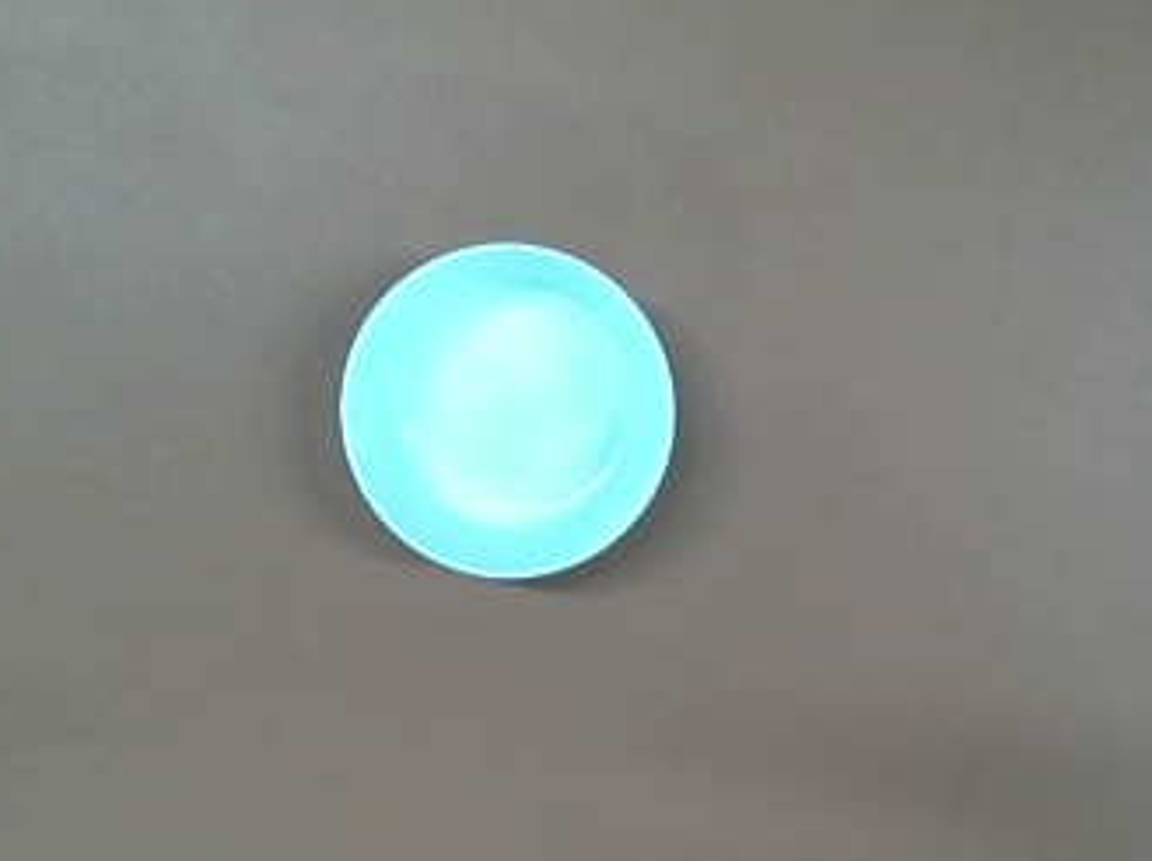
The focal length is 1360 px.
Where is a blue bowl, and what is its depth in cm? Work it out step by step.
Location: (505, 411)
Opposite edges: (341, 411), (677, 411)
Span in pixels = 677 - 341 = 336 px
Real span ~ 12.5 cm
Distance = focal length * real span / span in pixels = 1360 * 12.5 / 336 = 50.6 cm
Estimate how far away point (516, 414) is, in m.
0.524
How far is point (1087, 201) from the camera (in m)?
0.525
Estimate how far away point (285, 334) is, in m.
0.524
